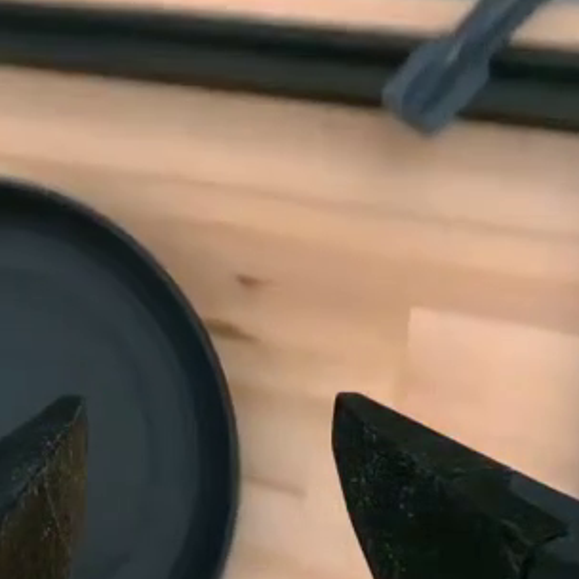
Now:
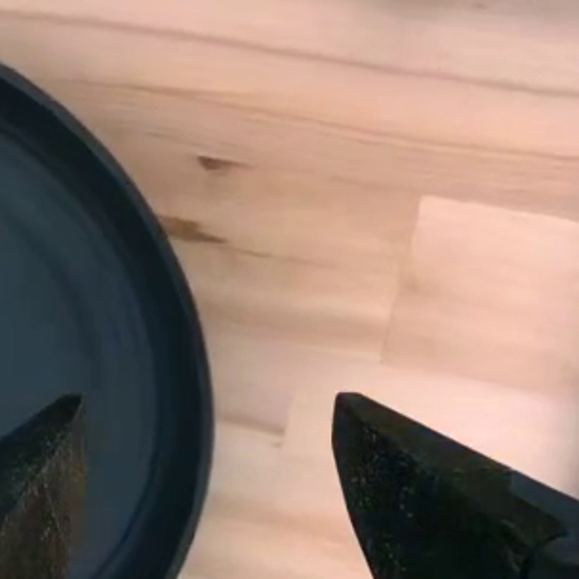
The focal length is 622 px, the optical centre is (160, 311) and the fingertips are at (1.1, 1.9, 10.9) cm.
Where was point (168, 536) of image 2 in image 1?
[201, 578]
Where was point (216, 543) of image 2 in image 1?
out of view
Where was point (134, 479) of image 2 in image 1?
[180, 528]
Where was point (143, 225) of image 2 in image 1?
[187, 320]
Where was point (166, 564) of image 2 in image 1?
out of view
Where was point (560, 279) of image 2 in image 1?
[532, 379]
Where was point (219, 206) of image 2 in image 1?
[253, 313]
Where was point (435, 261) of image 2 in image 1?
[426, 361]
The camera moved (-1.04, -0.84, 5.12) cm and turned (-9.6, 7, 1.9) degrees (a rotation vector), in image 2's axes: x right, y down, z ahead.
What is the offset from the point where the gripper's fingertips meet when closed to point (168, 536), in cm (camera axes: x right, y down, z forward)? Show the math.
Same point in image 1: (201, 578)
Lens distortion: small
Corrected for the turn = (201, 578) rotated by (9.6, -7, -1.9) degrees = (131, 461)
Shift in y = 461 − 536 = -75 px
Pixels from centre = 461 − 311 = 150 px
Depth = (focal length × move down − pixels from centre × move ahead) ÷ shift = (622 × (-0.84) − 150 × 5.12) ÷ (-75) = (-522.48 − 768) ÷ (-75) = -1290.48 ÷ (-75) = 17.2 cm
Right of the camera = (x − centre x) × depth ÷ focal length = (168 − 160) × 17.2 ÷ 622 = 0.2 cm
Down from the camera = (y − centre y) × depth ÷ focal length = (536 − 311) × 17.2 ÷ 622 = 6.2 cm
From the fingertips = (right, down, depth) − fingertips = (0.2, 6.2, 17.2) − (1.1, 1.9, 10.9) = (-0.9, 4.3, 6.3) cm
Would closing now pinch that exact spot? no
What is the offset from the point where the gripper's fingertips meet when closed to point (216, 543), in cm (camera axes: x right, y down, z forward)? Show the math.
Same point in image 1: out of view, so can't triangulate
Estimated depth ≈ 18.3 cm
Right of the camera = (x − centre x) × depth ÷ focal length = (216 − 160) × 18.3 ÷ 622 = 1.6 cm
Down from the camera = (y − centre y) × depth ÷ focal length = (543 − 311) × 18.3 ÷ 622 = 6.8 cm
From the fingertips = (right, down, depth) − fingertips = (1.6, 6.8, 18.3) − (1.1, 1.9, 10.9) = (0.5, 4.9, 7.4) cm
Would closing now pinch that exact spot? no
